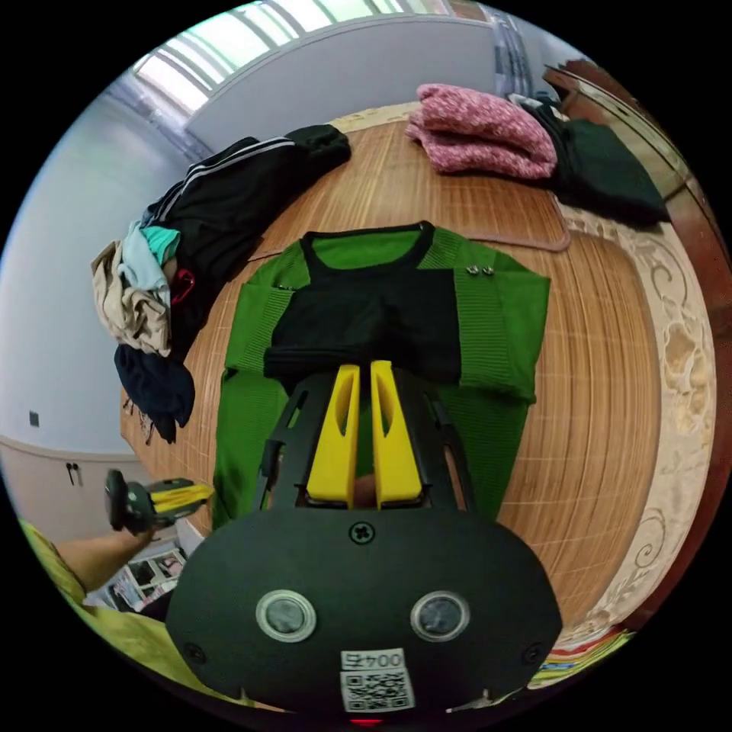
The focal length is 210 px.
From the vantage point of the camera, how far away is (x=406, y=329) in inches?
10.22

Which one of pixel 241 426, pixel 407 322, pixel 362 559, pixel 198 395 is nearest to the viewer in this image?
pixel 362 559

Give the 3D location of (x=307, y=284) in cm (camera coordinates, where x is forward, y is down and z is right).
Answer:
(32.7, -14.4, -9.7)

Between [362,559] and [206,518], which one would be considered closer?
[362,559]

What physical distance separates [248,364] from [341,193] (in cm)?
39.8

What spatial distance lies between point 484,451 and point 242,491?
1.296ft

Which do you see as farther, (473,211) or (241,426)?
(241,426)

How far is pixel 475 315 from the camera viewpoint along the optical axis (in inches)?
9.14

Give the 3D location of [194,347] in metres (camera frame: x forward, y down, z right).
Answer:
(0.440, -0.062, -0.444)

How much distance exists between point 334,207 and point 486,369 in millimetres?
410

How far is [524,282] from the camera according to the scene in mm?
216

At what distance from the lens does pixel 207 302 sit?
42.0 centimetres

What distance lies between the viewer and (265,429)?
0.313 metres

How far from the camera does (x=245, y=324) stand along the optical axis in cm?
35.0

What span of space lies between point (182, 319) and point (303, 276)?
0.348 metres

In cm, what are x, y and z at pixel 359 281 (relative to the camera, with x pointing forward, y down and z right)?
(29.0, -12.9, -0.9)

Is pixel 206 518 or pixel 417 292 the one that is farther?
pixel 206 518

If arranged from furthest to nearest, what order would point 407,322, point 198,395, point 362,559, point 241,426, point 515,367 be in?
1. point 198,395
2. point 241,426
3. point 407,322
4. point 515,367
5. point 362,559

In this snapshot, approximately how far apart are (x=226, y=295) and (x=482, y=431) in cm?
56.5

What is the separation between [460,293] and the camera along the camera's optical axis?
23.9 cm

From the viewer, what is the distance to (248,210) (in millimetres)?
355

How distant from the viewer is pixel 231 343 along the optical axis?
0.353 meters

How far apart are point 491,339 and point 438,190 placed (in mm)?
300
